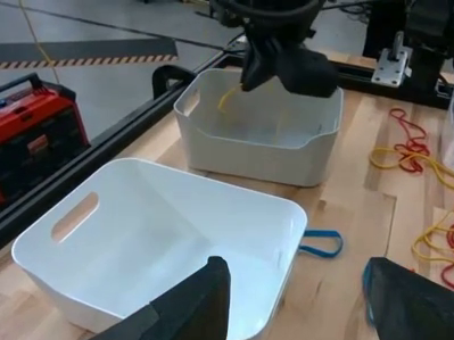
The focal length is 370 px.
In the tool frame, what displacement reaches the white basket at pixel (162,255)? Left by 11.4 cm, down by 11.2 cm, forward by 22.8 cm
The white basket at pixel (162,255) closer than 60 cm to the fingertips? Yes
